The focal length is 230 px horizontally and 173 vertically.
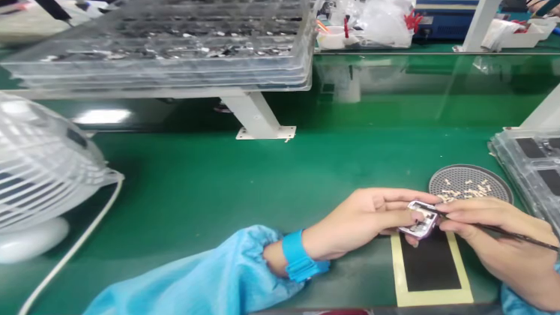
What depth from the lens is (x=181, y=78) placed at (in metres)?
0.334

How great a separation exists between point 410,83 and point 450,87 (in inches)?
5.86

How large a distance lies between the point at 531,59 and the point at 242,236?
113.4 cm

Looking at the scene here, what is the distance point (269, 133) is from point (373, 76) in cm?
54.5

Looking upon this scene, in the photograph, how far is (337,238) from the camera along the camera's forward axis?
221 millimetres

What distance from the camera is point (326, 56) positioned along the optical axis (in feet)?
2.261

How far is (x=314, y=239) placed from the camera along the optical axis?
9.12 inches

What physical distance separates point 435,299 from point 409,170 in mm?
209

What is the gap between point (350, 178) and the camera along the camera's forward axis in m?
0.361

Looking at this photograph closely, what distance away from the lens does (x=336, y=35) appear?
61.7 centimetres

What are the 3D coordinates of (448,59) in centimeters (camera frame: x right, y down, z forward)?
(50.4, -41.8, 58.5)

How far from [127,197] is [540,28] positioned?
1.090 meters

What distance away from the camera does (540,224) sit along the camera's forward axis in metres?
0.142

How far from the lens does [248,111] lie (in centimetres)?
39.7

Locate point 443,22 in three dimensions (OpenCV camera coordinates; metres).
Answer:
(0.449, -0.531, 0.533)

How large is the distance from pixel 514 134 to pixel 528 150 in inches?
1.67

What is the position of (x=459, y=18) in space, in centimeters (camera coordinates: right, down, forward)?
(49.4, -55.0, 51.8)

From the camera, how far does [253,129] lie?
44.0 centimetres
